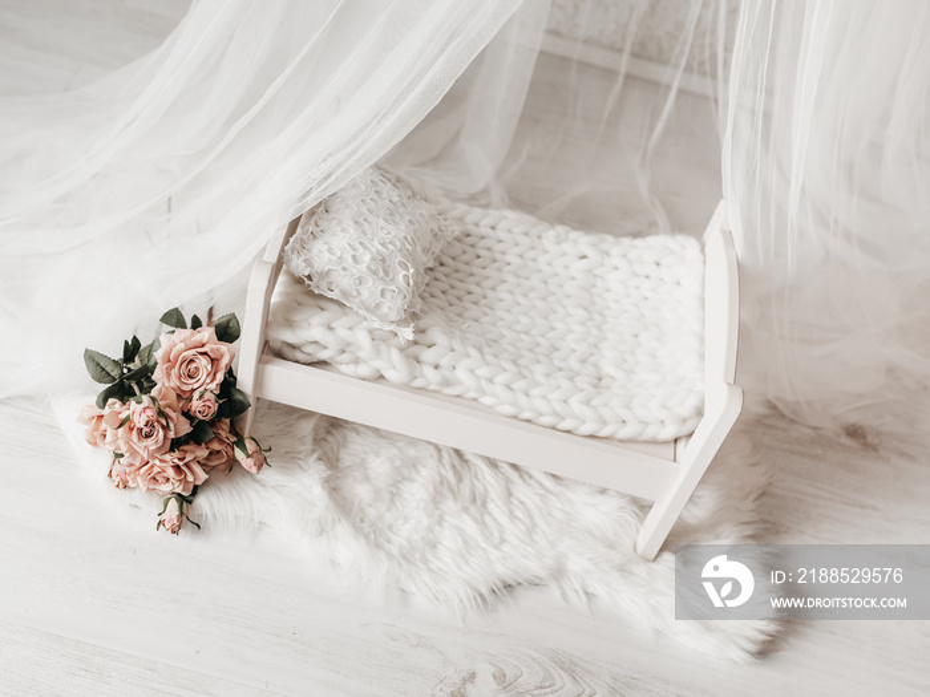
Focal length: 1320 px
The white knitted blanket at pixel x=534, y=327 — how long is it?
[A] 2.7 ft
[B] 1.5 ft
[B]
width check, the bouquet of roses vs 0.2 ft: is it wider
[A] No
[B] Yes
[B]
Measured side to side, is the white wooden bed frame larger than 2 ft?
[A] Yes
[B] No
[B]
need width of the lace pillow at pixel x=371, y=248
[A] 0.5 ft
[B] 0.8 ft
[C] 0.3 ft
[A]
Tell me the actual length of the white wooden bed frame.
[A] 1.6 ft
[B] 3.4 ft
[A]
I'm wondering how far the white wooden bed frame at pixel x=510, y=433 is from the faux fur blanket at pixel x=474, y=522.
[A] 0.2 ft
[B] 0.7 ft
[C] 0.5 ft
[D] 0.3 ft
[C]
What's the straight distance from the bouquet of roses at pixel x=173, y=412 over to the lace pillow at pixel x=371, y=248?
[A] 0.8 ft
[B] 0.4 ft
[A]
